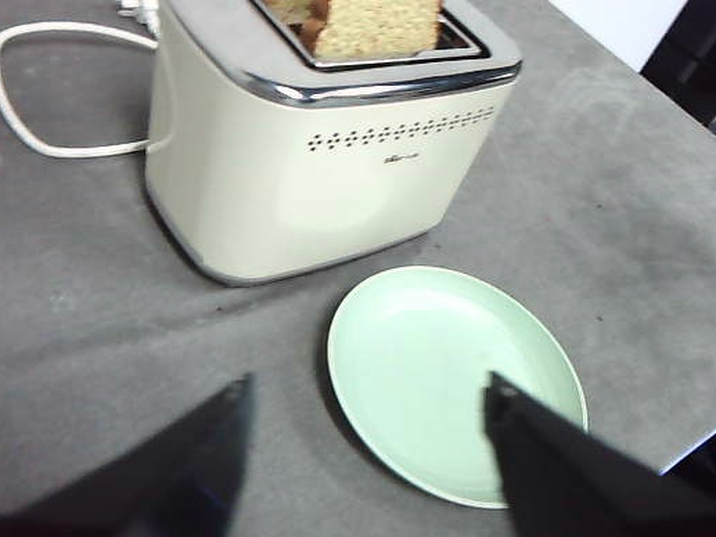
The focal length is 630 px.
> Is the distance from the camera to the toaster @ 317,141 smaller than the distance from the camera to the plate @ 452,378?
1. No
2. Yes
2
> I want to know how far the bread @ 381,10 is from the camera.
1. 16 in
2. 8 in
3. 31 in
1
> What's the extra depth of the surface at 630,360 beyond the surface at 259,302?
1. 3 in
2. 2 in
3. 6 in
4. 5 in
1
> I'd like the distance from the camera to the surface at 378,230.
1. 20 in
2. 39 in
1
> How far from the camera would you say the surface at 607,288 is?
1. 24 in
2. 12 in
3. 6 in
1
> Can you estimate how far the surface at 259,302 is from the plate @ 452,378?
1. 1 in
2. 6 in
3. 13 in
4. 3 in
2
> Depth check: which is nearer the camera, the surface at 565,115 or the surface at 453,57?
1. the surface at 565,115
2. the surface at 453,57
2
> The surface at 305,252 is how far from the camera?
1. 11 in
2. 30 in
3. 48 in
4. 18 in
4
